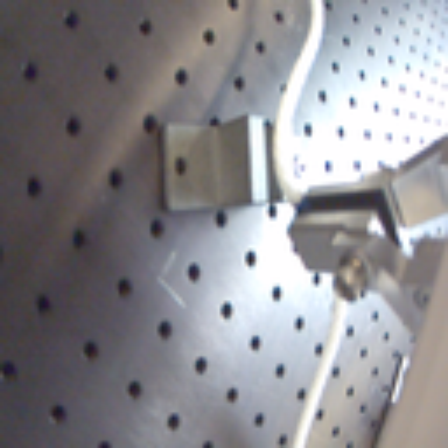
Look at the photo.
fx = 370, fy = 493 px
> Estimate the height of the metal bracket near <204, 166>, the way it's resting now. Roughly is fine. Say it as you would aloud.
Three centimetres
